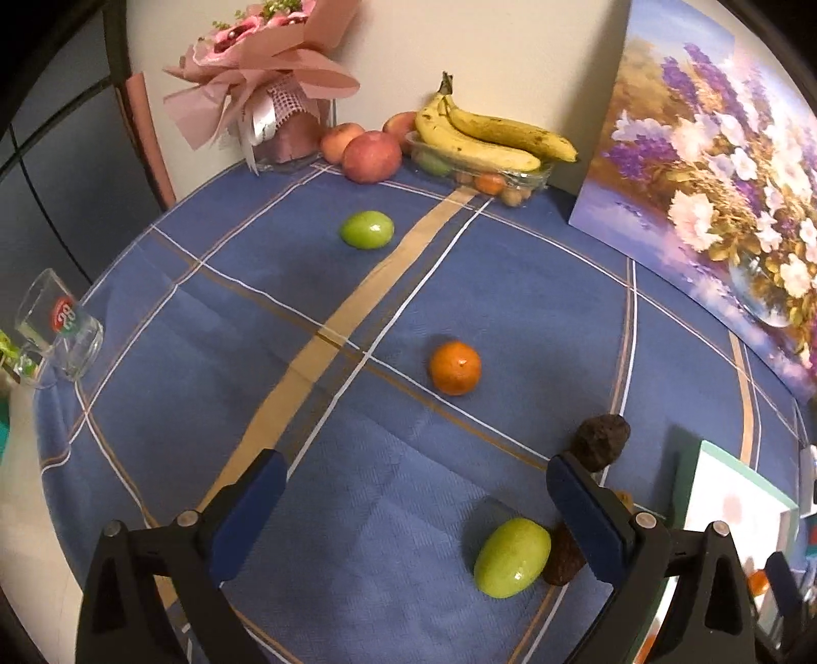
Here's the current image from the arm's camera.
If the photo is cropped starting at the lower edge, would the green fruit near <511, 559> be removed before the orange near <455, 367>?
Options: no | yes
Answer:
yes
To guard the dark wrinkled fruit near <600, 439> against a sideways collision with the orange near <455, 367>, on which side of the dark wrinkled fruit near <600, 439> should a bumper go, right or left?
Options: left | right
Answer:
left
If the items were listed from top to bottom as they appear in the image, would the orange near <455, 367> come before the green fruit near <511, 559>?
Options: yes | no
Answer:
yes
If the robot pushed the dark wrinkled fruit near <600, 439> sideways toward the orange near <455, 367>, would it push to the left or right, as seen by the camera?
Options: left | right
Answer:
left
